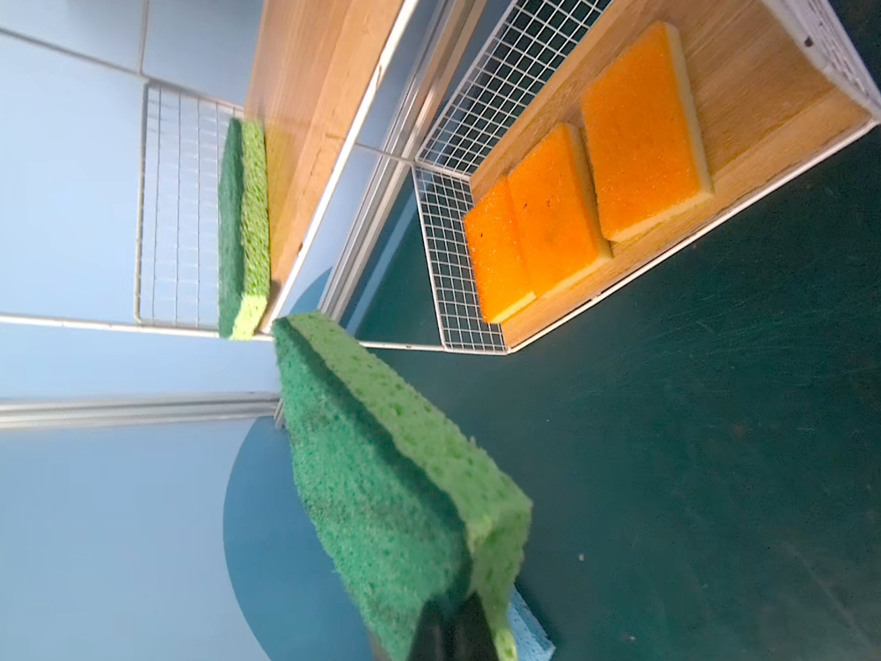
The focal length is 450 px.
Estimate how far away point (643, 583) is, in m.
0.34
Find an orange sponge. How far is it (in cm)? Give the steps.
Pixel: (637, 104)
Edge pixels: (623, 54), (659, 220)
Size in pixels = √((659 − 623)² + (220 − 54)²) = 170 px
Actual size ≈ 11.8 cm
Depth = focal length × actual size ÷ size in pixels = 450 × 11.8 ÷ 170 = 31.2 cm
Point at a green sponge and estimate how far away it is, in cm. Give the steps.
Pixel: (242, 192)
Edge pixels: (244, 120), (244, 339)
Size in pixels = 339 − 120 = 219 px
Actual size ≈ 13.8 cm
Depth = focal length × actual size ÷ size in pixels = 450 × 13.8 ÷ 219 = 28.4 cm
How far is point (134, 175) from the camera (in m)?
0.49
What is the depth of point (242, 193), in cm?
29.0
